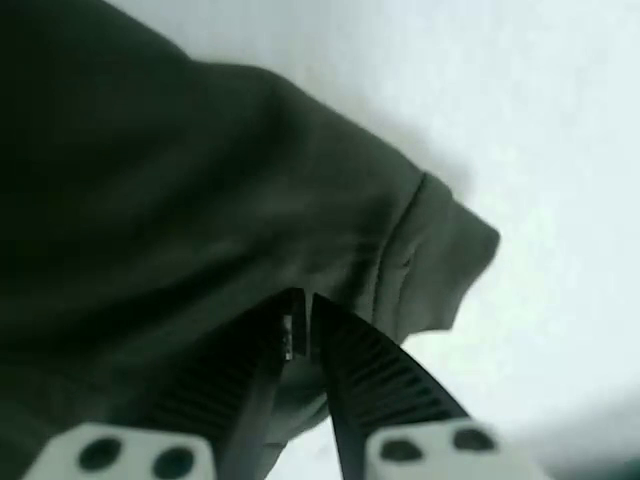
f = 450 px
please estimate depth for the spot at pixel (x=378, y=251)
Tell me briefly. The camera is 5.2 inches from the spot at pixel (x=378, y=251).
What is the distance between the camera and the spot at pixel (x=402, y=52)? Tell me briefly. It's about 4.4 inches away.
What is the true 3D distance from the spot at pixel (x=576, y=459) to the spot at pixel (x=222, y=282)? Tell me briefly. Just about 6.0 inches.
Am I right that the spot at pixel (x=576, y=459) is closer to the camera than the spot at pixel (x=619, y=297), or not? No
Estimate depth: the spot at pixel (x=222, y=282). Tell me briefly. 5.2 inches or so.
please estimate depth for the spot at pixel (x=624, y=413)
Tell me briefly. Its depth is about 6.4 inches.
